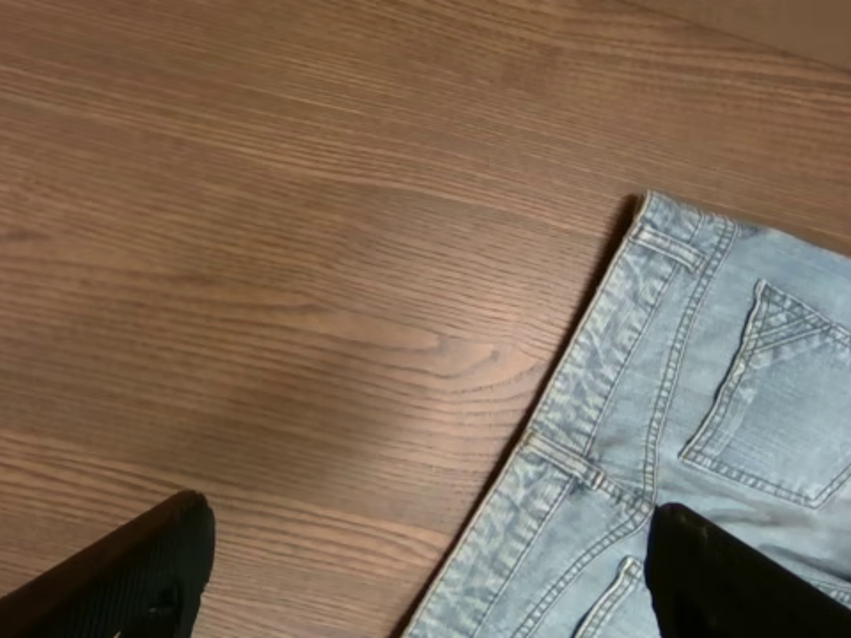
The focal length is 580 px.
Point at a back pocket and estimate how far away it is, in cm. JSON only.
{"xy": [789, 435], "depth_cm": 39.1}
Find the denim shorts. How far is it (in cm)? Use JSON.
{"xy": [773, 390], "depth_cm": 39.2}
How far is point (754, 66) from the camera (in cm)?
40.3
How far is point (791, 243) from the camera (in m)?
0.397
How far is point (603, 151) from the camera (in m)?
0.389
